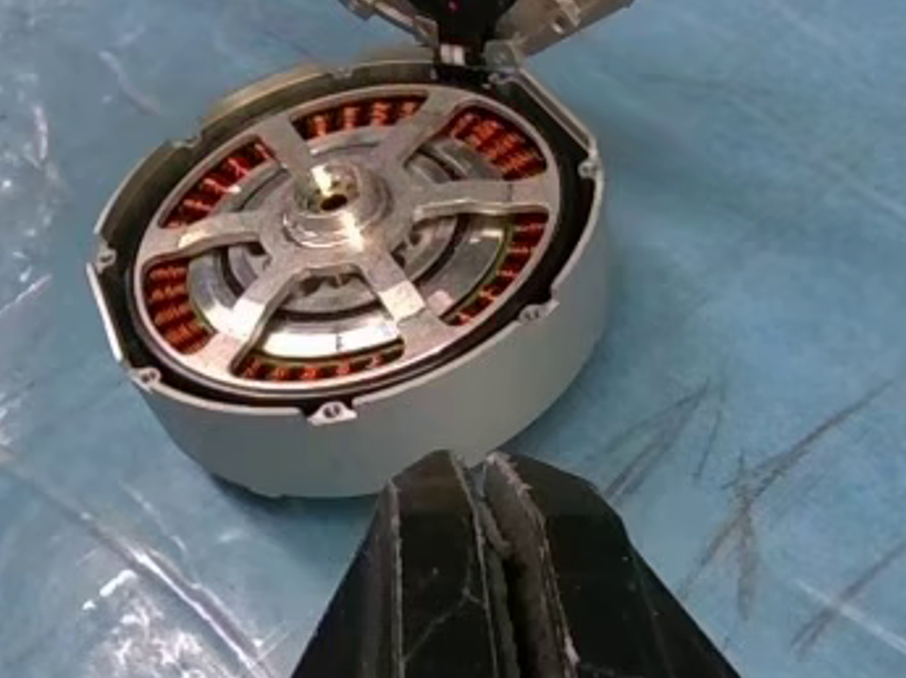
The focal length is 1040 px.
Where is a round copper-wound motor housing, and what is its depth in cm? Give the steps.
Position in the image: (350, 282)
Edges: (118, 355), (600, 190)
Size in the image = sqrt((600 - 118)^2 + (355 - 190)^2) = 509 px
Real size: about 8.7 cm
Distance = focal length * real size / size in the image = 1040 * 8.7 / 509 = 17.8 cm
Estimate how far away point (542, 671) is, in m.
0.07
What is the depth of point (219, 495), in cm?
19.8
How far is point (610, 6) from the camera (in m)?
0.17
